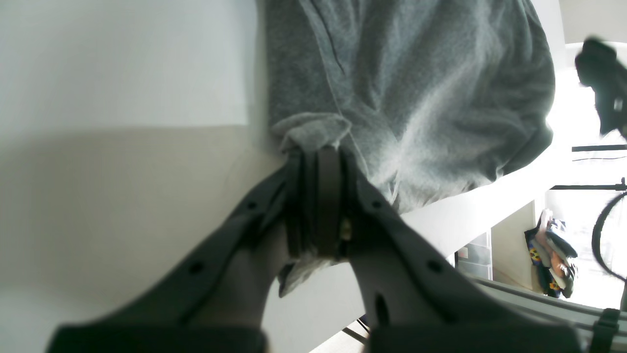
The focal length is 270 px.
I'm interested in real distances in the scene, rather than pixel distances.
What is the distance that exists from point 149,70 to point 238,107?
5.1 centimetres

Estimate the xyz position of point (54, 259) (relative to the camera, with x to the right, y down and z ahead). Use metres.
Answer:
(-0.126, 0.038, 0.124)

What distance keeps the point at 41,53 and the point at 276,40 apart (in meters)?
0.118

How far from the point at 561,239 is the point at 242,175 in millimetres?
1907

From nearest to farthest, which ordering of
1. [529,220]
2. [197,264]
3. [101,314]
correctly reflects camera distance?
1. [197,264]
2. [101,314]
3. [529,220]

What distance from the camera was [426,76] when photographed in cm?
21.3

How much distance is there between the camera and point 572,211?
161.4 centimetres

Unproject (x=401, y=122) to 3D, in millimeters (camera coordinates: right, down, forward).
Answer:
(63, -43, 200)

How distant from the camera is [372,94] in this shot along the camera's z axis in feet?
0.616

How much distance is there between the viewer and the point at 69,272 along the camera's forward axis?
0.417 ft

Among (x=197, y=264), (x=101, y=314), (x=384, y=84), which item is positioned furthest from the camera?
(x=384, y=84)

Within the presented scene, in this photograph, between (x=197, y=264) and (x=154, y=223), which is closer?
(x=197, y=264)

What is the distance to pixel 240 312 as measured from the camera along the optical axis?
0.072 meters

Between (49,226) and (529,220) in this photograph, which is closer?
(49,226)

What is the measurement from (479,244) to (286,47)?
1.839m

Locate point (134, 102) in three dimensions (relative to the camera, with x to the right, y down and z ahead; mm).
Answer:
(-98, -41, 141)

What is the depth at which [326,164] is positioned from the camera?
0.320 feet

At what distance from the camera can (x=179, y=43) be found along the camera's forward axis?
0.503 ft

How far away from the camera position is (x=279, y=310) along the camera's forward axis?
185mm

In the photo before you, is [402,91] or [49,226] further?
[402,91]

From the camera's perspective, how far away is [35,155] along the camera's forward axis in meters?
0.120

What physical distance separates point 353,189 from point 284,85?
0.102 m

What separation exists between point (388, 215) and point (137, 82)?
5.81 inches
